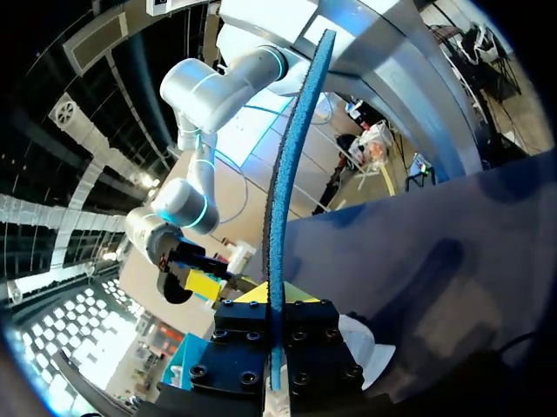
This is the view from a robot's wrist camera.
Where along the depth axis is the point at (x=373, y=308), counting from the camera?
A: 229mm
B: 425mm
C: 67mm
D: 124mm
A: 229mm
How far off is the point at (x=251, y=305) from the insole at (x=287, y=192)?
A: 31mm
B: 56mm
B: 56mm
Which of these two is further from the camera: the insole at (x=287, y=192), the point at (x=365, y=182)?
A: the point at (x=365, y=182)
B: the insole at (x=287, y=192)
A: the point at (x=365, y=182)
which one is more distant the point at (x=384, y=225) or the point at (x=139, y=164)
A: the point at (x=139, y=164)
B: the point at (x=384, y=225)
A: the point at (x=139, y=164)
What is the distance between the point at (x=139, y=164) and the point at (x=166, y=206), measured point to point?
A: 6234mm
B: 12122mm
A: 6234mm
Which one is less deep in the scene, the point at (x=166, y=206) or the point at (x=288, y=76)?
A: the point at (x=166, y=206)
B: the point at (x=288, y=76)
A: the point at (x=166, y=206)
